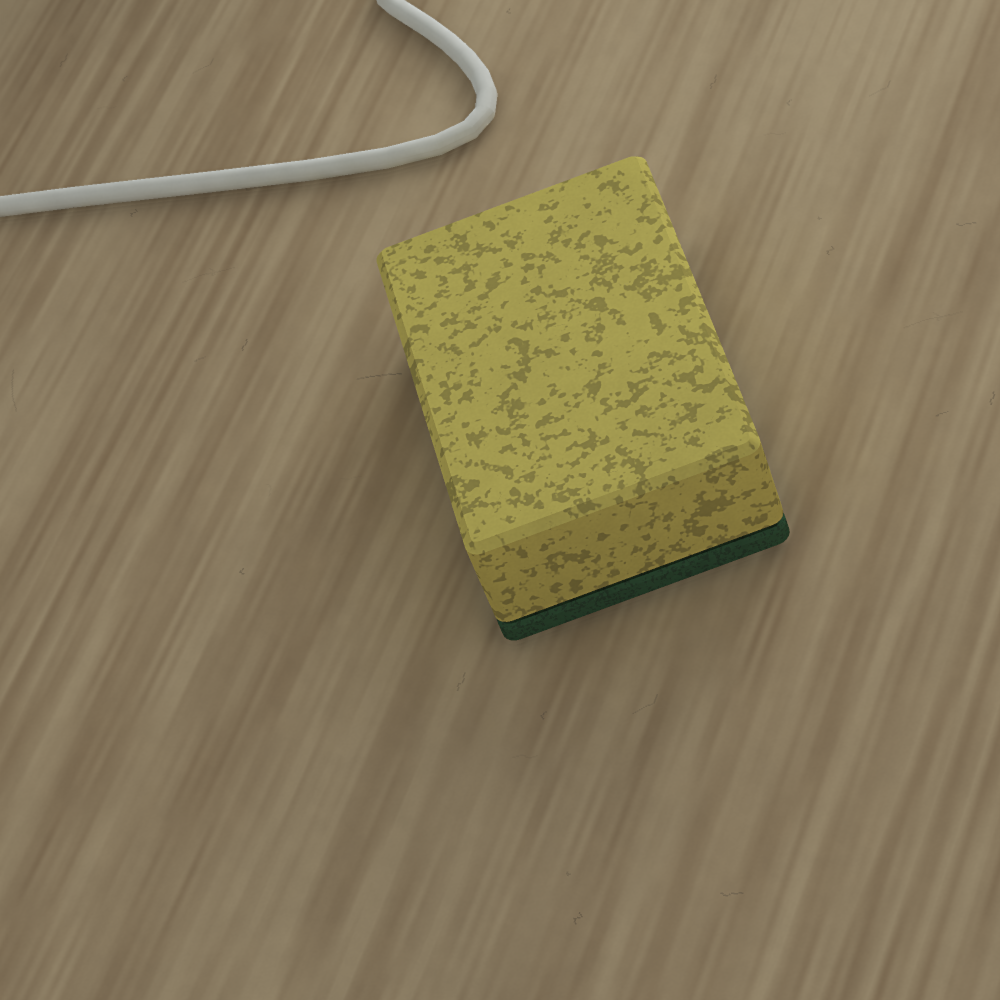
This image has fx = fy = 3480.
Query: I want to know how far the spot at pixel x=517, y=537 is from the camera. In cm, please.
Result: 78.1cm or so.
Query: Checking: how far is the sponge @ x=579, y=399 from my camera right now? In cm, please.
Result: Around 80.2cm.
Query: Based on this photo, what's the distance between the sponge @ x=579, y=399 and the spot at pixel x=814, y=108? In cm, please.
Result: approx 13.8cm
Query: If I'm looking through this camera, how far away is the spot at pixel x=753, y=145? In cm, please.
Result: Estimated at 89.4cm.
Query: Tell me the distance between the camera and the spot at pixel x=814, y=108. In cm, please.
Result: It's 89.7cm away.
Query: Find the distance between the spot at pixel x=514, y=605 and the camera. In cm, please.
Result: The spot at pixel x=514, y=605 sits about 79.6cm away.
